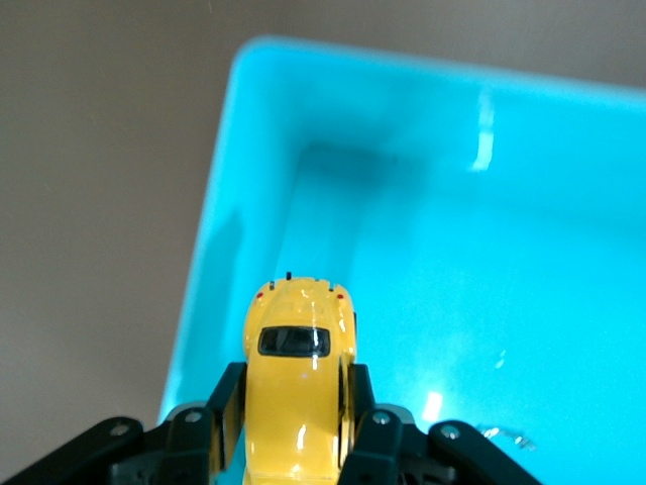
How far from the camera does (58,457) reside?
0.098 m

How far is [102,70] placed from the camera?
0.277 m

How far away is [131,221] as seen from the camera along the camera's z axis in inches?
10.59

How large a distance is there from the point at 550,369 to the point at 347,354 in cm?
15.3

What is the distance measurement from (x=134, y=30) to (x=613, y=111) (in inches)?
11.59

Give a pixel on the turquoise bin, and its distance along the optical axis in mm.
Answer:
(216, 202), 160 mm

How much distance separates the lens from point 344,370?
14.6 centimetres

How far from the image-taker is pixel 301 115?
0.739 feet

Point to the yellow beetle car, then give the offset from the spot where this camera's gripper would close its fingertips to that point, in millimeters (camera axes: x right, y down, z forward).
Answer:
(297, 383), offset (1, -11, -26)

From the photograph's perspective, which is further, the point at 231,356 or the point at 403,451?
the point at 231,356

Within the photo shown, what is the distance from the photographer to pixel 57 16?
0.283m

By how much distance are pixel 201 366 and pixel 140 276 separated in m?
0.122

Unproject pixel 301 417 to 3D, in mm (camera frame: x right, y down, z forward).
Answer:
(-8, 61, 137)

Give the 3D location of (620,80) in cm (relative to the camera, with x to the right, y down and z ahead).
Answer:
(17.7, -9.8, 23.3)

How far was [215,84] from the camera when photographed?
0.265m

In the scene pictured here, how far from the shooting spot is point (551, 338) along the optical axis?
232 millimetres

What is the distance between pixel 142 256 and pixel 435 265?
19.5cm

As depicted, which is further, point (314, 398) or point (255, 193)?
point (255, 193)

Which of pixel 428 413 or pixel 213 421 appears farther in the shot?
pixel 428 413
